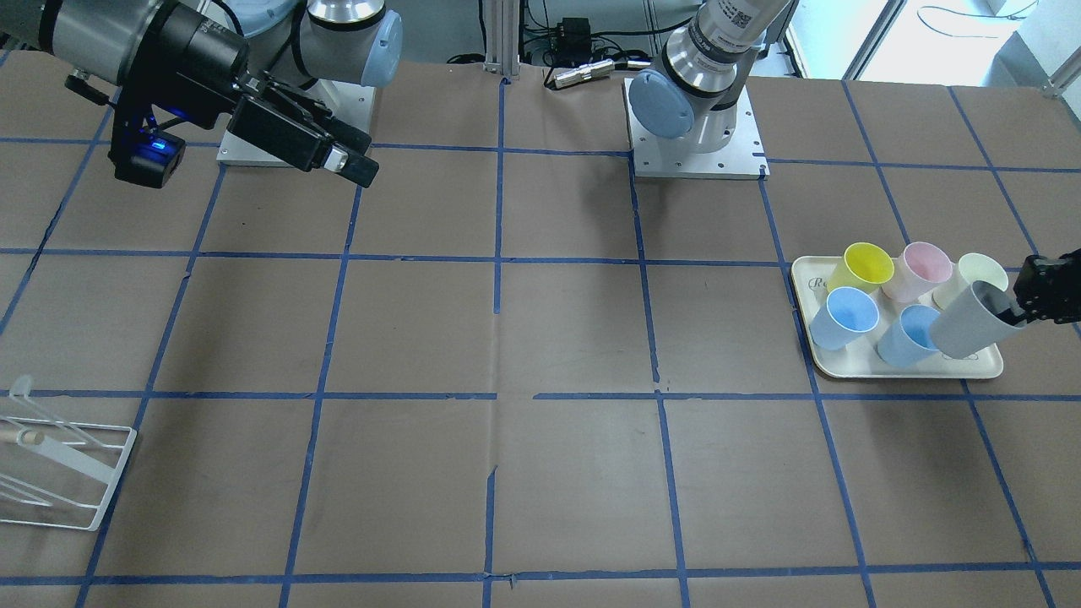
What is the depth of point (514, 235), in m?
0.994
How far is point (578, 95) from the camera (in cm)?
116.0
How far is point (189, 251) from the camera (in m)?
0.947
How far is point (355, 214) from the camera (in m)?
1.001
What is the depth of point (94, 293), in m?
0.905
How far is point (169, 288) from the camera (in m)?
0.912
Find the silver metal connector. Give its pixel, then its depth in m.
(587, 71), 1.184 m
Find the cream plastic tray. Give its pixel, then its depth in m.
(867, 310), 0.868 m
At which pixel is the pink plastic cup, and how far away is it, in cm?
(907, 283), 91.1 cm
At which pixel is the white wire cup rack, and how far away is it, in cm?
(54, 472), 76.9 cm
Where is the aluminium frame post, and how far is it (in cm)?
(502, 57), 116.0 cm
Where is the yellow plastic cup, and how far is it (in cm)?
(864, 266), 94.4 cm
